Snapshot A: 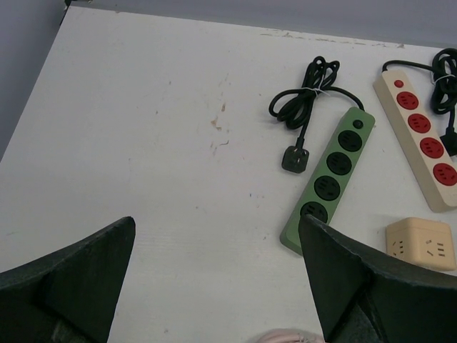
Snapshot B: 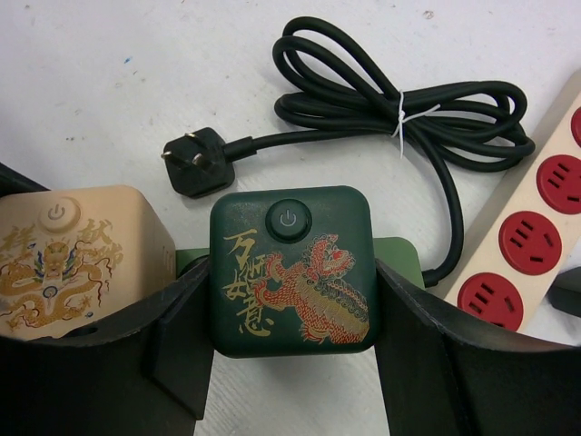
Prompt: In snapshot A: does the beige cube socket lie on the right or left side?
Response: Right.

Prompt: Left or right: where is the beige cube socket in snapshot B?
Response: Left.

